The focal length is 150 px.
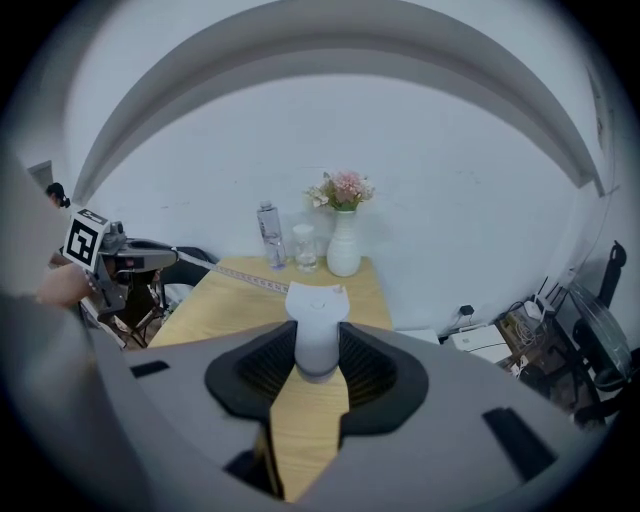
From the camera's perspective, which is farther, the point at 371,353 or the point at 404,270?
the point at 404,270

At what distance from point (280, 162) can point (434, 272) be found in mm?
719

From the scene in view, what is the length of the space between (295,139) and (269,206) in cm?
21.1

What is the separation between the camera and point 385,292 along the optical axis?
2.029ft

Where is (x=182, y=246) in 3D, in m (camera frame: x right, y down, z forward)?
(-0.681, -0.024, 0.598)

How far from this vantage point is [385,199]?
0.439 m

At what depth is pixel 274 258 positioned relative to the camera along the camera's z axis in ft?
1.576

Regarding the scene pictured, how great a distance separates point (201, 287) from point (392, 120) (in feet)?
2.590

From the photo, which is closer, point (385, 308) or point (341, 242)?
point (385, 308)

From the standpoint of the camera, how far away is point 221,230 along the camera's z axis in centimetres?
54.2

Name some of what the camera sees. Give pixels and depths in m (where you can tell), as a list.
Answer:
- thin tape (245, 275)
- white tape measure case (317, 319): 0.109 m

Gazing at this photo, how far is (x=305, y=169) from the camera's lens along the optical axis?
418 millimetres

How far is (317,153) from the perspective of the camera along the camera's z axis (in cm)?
39.3

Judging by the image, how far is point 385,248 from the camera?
0.520 metres

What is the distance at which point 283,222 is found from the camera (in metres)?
0.507

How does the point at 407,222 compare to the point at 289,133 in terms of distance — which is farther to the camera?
the point at 407,222

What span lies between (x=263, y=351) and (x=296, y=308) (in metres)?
0.046

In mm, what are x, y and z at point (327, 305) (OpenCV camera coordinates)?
(6, 43, 117)
